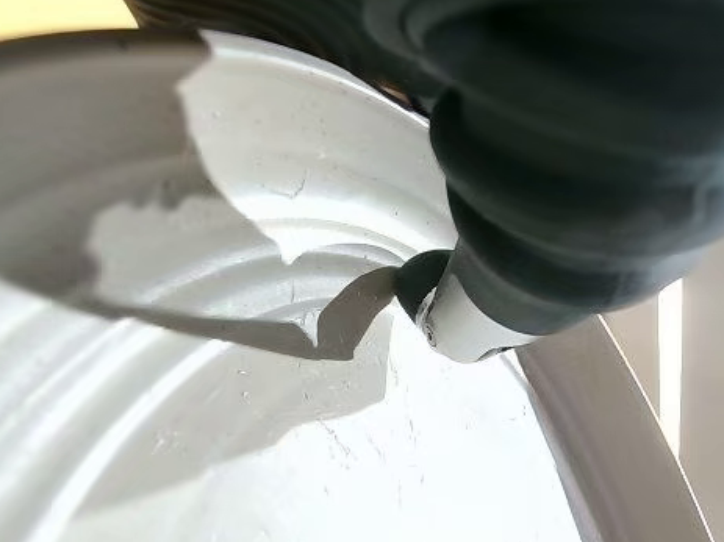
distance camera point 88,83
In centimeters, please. 8.3 centimeters
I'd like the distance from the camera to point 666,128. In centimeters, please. 5.2 centimeters
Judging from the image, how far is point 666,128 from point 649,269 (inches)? 0.9 inches
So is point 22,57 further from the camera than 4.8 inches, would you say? no
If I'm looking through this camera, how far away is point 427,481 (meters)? 0.113 meters
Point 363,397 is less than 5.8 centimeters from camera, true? no
